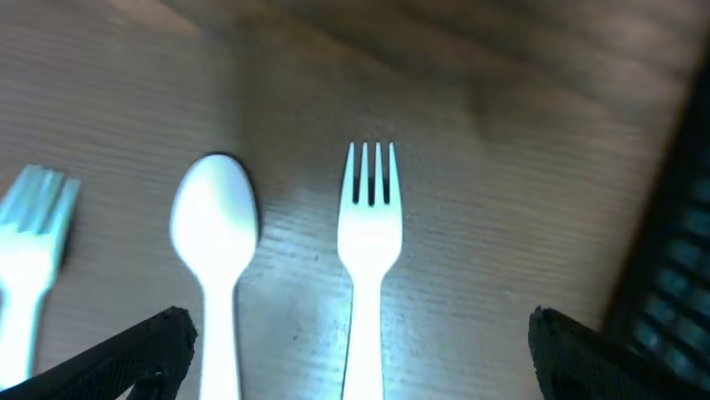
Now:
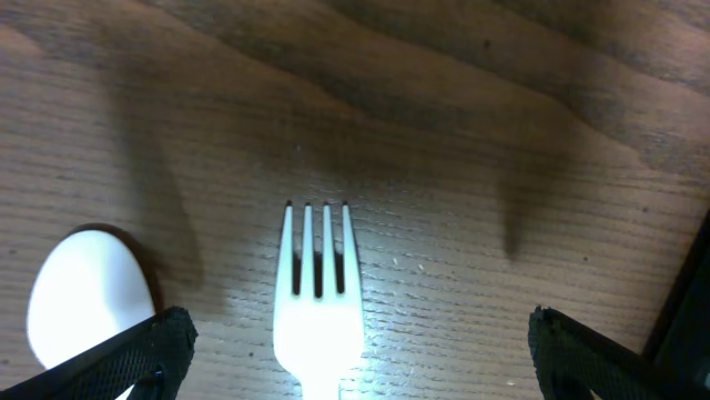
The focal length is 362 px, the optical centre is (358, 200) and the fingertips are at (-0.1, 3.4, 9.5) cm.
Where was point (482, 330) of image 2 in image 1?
[488, 248]
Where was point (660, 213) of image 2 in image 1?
[625, 159]
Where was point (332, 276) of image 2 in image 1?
[380, 191]
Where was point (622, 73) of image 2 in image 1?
[589, 52]
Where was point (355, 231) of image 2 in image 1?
[397, 161]
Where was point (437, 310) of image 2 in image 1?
[454, 229]
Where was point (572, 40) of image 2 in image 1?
[552, 27]
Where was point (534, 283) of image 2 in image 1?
[527, 211]
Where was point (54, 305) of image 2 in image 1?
[190, 206]
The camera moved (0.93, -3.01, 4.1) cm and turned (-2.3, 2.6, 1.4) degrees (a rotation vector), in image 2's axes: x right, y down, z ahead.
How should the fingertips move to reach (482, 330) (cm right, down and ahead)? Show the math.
Same point in image 1: (488, 248)
Lens distortion: small
With the camera's turn undone = (488, 248) rotated by (2.3, -2.6, -1.4) degrees = (470, 230)
Disparity in y = 230 - 330 = -100 px
Pixels from centre = 230 - 200 = 30 px
Depth = (focal length * move down - pixels from centre * move ahead) / disparity = (362 * (-3.01) - 30 * 4.1) / (-100) = (-1089.62 - 123) / (-100) = -1212.62 / (-100) = 12.1 cm
Right of the camera = (x - centre x) * depth / focal length = (482 - 358) * 12.1 / 362 = 4.1 cm
Down from the camera = (y - centre y) * depth / focal length = (330 - 200) * 12.1 / 362 = 4.3 cm
Offset = (right, down, depth) - fingertips = (4.1, 4.3, 12.1) - (-0.1, 3.4, 9.5) = (4.2, 0.9, 2.6) cm
Between the fingers? no
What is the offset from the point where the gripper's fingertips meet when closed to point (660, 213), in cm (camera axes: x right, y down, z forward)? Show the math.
Same point in image 1: (625, 159)
Lens distortion: small
With the camera's turn undone = (625, 159) rotated by (2.3, -2.6, -1.4) degrees = (601, 140)
Disparity in y = 140 - 213 = -73 px
Pixels from centre = 140 - 200 = -60 px
Depth = (focal length * move down - pixels from centre * move ahead) / disparity = (362 * (-3.01) - (-60) * 4.1) / (-73) = (-1089.62 - (-246)) / (-73) = -843.62 / (-73) = 11.6 cm
Right of the camera = (x - centre x) * depth / focal length = (660 - 358) * 11.6 / 362 = 9.7 cm
Down from the camera = (y - centre y) * depth / focal length = (213 - 200) * 11.6 / 362 = 0.4 cm
Offset = (right, down, depth) - fingertips = (9.7, 0.4, 11.6) - (-0.1, 3.4, 9.5) = (9.8, -3.0, 2.1) cm
Between the fingers? no
